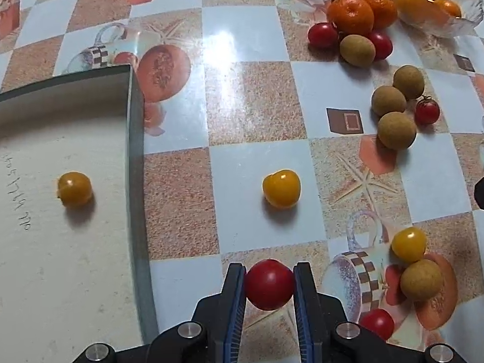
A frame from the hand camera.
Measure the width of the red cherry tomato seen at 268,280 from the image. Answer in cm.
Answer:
1.9 cm
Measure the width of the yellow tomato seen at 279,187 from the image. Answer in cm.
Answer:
2.1 cm
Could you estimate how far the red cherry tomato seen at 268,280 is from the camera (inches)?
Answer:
4.3 in
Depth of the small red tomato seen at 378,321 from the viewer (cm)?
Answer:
15.3 cm
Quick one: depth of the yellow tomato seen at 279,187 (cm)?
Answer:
16.4 cm
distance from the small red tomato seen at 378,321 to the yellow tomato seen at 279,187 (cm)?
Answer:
9.4 cm
